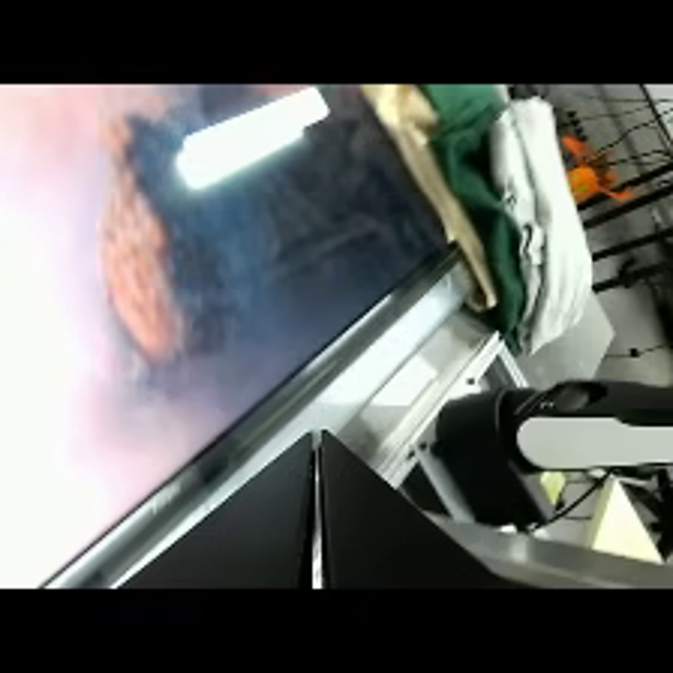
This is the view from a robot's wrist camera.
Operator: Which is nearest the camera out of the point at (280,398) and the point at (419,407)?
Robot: Closer: the point at (280,398)
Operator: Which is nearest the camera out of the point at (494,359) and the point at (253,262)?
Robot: Closer: the point at (253,262)
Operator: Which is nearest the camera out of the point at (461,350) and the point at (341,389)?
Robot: Closer: the point at (341,389)
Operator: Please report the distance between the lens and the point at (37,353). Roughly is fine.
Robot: It's about 473 mm away.
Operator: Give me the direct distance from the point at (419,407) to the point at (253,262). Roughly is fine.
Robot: Just about 236 mm.
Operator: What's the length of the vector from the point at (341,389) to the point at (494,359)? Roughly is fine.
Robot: I'd say 263 mm.
